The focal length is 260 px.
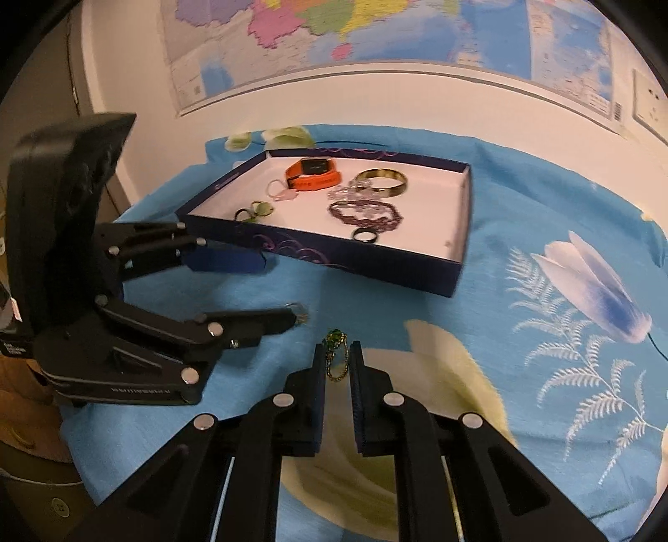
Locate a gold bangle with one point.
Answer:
(382, 181)

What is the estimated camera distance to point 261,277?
19.8cm

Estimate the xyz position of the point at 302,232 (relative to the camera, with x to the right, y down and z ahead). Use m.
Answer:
(-0.024, -0.040, 0.178)

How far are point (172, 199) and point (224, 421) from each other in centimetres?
42.6

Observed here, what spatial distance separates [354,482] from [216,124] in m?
0.675

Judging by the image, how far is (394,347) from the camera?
0.143 metres

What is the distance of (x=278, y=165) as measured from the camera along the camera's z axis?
0.356 m

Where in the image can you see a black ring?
(364, 236)

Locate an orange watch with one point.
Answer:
(313, 173)

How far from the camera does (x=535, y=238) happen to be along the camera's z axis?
18.9cm

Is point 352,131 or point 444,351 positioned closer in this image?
point 444,351

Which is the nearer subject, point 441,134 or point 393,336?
point 393,336

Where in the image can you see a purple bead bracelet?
(368, 213)

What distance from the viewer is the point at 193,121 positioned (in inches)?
19.12

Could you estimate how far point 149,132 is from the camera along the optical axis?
591mm

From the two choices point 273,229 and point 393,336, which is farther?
point 273,229

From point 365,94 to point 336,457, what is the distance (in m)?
0.432

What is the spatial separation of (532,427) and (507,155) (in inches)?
13.04

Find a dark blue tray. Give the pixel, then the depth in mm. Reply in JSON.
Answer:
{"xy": [376, 261], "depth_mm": 167}

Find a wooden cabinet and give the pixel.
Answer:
(25, 375)

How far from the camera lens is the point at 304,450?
0.066 m

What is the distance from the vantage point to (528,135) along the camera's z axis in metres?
0.228

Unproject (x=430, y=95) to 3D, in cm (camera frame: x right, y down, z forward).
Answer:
(13.3, -27.2, 26.6)
